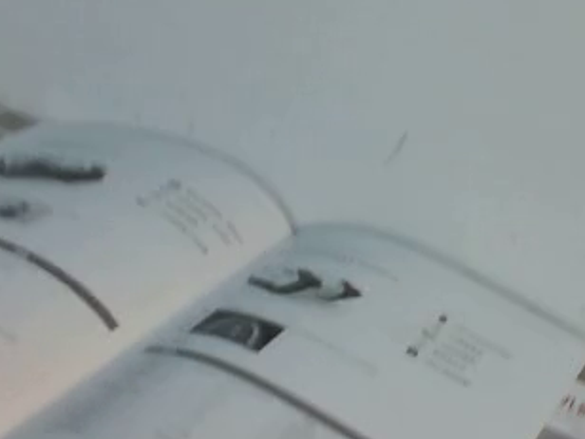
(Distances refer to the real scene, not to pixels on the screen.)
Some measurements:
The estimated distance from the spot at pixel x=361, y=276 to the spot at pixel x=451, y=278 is 0.057 metres.
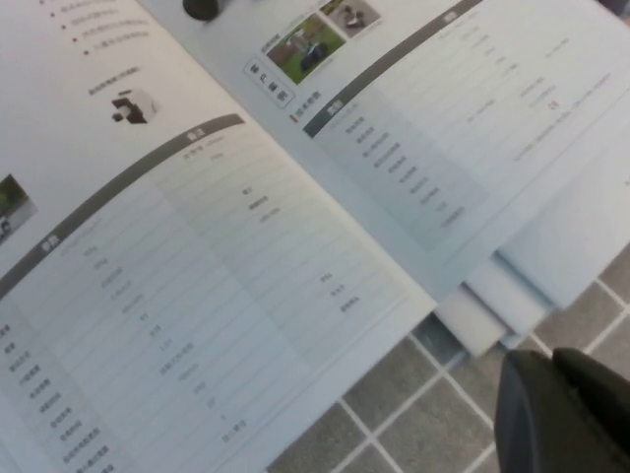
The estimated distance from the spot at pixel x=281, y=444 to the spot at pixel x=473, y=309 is 0.119 metres.
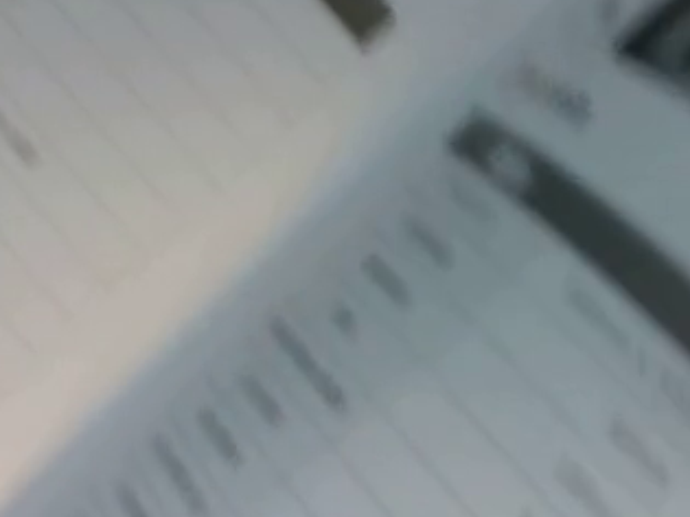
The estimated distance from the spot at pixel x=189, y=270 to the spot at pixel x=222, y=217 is 0.009 metres.
